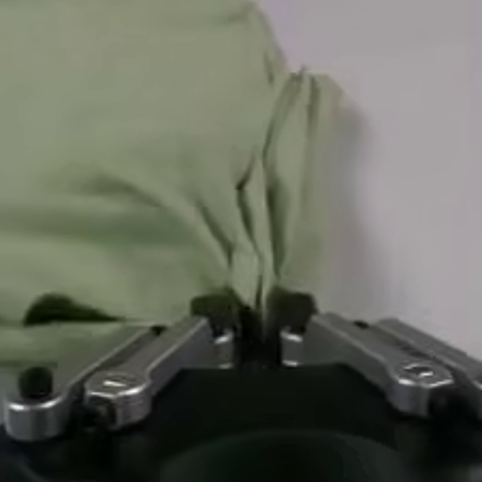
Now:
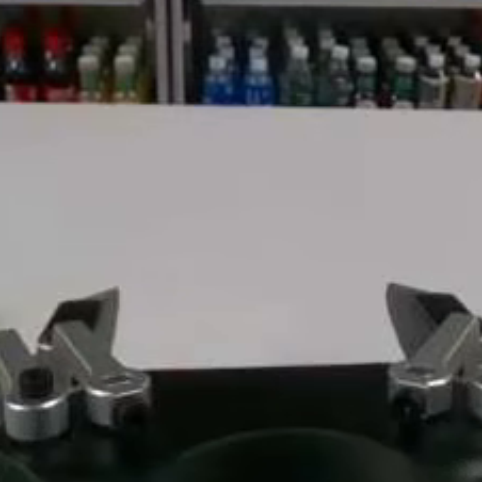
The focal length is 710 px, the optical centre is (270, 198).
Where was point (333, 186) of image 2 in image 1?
[329, 3]
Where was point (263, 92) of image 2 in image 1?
out of view
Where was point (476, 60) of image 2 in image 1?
out of view
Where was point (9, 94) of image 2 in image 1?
out of view
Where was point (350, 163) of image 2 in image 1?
out of view
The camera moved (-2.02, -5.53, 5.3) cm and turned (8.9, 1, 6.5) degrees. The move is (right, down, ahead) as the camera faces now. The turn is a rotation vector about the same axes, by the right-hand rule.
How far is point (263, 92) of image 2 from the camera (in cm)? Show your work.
Same point in image 1: out of view, so can't triangulate
Depth ~ 140.6 cm
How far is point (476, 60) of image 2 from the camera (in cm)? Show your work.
Same point in image 1: out of view, so can't triangulate
Depth ~ 142.9 cm
